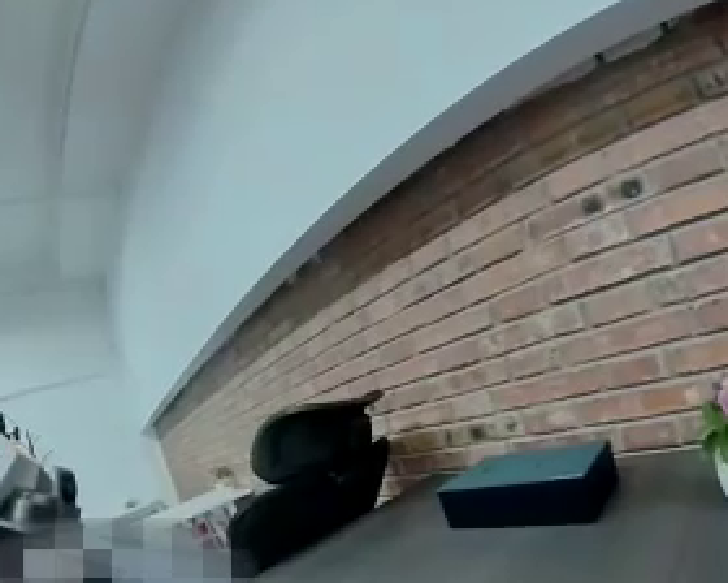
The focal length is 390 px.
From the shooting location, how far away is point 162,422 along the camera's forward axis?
340.4cm

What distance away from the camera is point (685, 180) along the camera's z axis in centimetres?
48.6

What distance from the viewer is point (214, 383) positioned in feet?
6.82

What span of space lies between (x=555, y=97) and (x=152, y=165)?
6.929 feet

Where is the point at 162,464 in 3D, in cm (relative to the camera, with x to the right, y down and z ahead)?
(-207.1, 154.3, 362.7)

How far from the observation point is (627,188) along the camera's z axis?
0.56 metres

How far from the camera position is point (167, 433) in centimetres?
333.4

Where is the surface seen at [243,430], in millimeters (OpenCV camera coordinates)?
(-609, 637, 1866)

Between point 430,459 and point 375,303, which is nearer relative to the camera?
point 430,459

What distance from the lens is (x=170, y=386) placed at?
7.692ft

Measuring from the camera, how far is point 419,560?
17.26 inches

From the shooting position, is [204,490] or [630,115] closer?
[630,115]

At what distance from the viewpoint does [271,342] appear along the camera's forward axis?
149.9 cm

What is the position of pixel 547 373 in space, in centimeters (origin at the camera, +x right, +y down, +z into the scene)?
(33.4, 13.9, 66.0)

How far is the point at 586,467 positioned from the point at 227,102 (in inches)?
58.75

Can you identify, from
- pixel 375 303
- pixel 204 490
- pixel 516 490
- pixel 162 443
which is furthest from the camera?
pixel 162 443

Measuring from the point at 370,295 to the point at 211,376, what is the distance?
55.23 inches

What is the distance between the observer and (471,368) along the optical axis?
0.80 metres

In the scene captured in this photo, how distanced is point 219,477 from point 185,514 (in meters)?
0.34

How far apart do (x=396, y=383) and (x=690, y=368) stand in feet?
2.24

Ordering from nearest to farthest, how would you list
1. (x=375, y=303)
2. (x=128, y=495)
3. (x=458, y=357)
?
(x=458, y=357)
(x=375, y=303)
(x=128, y=495)

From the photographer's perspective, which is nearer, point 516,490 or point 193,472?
point 516,490

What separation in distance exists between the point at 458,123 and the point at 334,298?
1.998 feet
